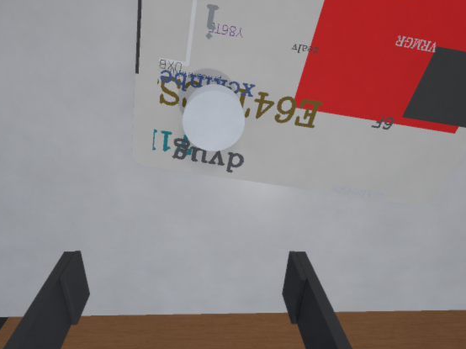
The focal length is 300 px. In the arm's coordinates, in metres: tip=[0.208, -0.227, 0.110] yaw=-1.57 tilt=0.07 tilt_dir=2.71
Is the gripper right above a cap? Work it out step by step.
Cap: pixel (213, 118)
Spot straight below the gripper: (199, 124)
Gap right in the picture ≈ 0.012 m
Gap up in the picture ≈ 0.006 m
Picture right, in the arm's axes = (cos(yaw), sin(yaw)) = (cos(-1.57), sin(-1.57)) = (0.001, -1.000)
Picture up, in the arm's axes = (-sin(yaw), cos(yaw)) = (1.000, 0.001)
Move = gap right × picture right + gap up × picture up = 0.012 × (0.001, -1.000) + 0.006 × (1.000, 0.001) = (0.006, -0.012) m
Target = tip + move = (0.208, -0.227) + (0.006, -0.012) = (0.214, -0.239) m
Length of the move = √(0.006² + (-0.012)²) = 0.013 m
Lined up (within 0.02 m)? 0.013 < 0.02, so yes
